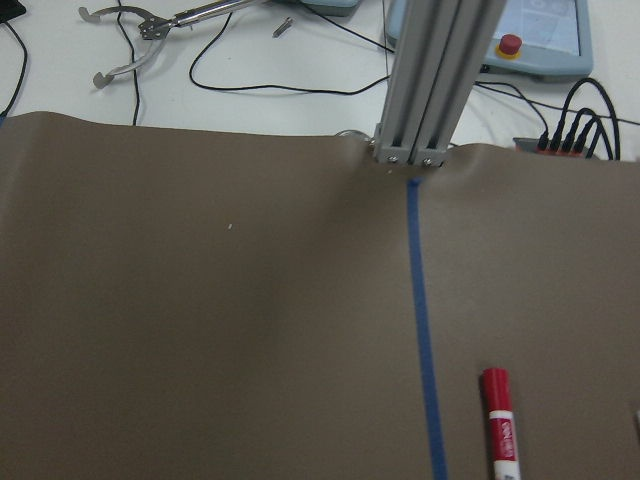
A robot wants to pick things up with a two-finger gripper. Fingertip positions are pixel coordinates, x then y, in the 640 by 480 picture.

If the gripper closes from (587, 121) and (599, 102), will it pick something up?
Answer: Yes

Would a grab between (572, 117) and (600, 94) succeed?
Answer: Yes

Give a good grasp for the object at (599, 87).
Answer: [[577, 113], [592, 95]]

